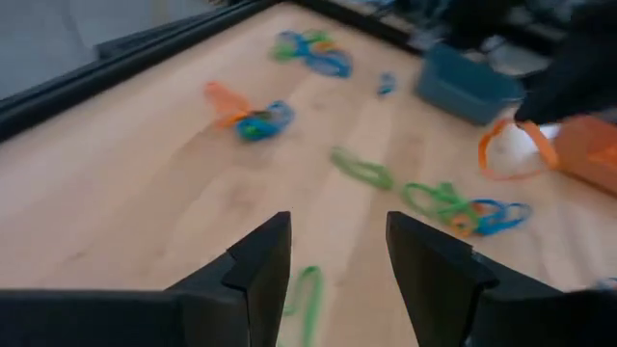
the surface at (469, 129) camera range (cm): 48
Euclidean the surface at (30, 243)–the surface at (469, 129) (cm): 53
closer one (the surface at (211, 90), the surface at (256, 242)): surface at (256, 242)
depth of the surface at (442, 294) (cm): 7
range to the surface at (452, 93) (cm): 48
